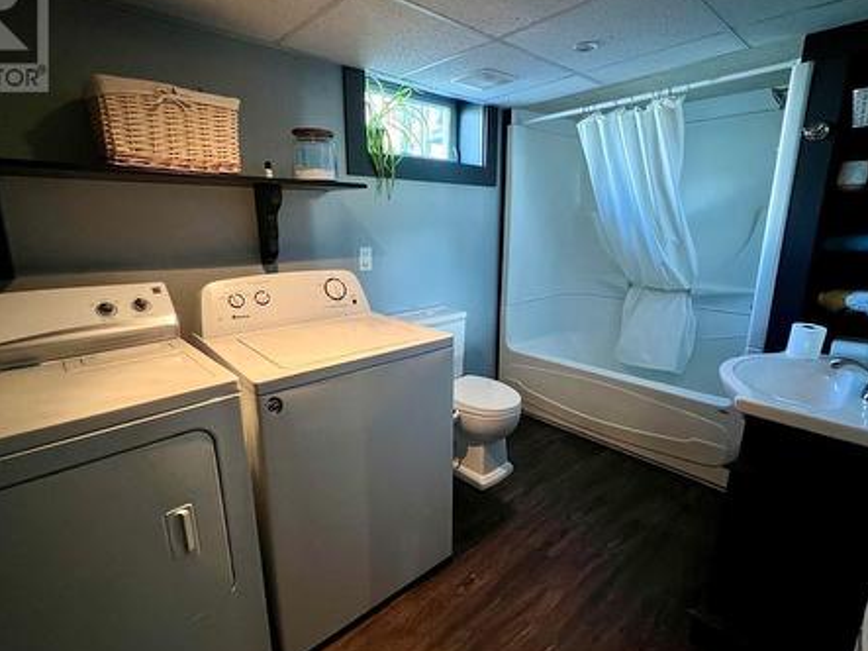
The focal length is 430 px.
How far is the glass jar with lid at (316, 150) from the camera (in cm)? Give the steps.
Edge pixels: (313, 126), (313, 180)
Physical span ≈ 21.4 cm
Span in pixels = 180 - 126 = 54 px
Distance = focal length * physical span / span in pixels = 430 * 21.4 / 54 = 170.4 cm
